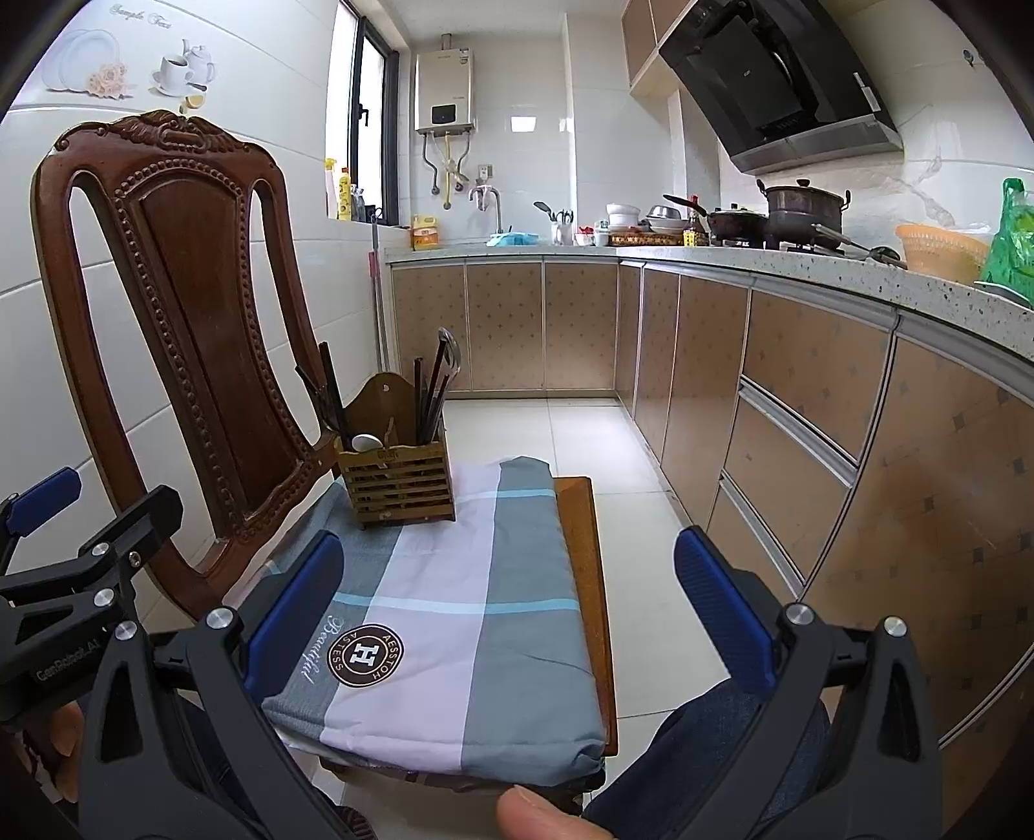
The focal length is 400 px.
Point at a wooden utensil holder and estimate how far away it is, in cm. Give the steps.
Location: (396, 485)
Opposite edges: (381, 373), (401, 523)
Size in the image = √((401 - 381)² + (523 - 373)²) = 151 px
Actual size ≈ 20.7 cm
Distance = focal length · actual size / size in the image = 400 · 20.7 / 151 = 54.8 cm
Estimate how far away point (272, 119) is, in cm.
71.3
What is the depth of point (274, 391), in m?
0.464
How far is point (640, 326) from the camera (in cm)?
153.7
